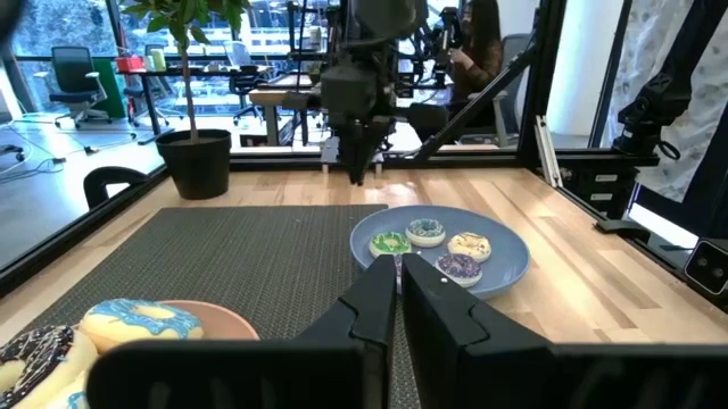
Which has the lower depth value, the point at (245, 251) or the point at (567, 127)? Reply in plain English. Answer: Of the point at (245, 251) and the point at (567, 127), the lower depth value goes to the point at (245, 251).
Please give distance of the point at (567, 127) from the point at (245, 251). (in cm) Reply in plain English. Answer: The 3D distance between the point at (567, 127) and the point at (245, 251) comes to 355.9 centimetres.
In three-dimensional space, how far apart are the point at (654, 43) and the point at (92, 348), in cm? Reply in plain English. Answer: The direct distance between the point at (654, 43) and the point at (92, 348) works out to 277.9 centimetres.
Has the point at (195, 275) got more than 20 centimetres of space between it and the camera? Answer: yes
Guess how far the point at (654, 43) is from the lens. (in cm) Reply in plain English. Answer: The camera sees the point at (654, 43) at a depth of 207.3 centimetres.
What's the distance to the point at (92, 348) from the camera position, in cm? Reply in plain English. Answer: The camera sees the point at (92, 348) at a depth of 22.3 centimetres.
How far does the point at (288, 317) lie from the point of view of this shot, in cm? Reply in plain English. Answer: Relative to the camera, the point at (288, 317) sits at a depth of 32.9 centimetres.
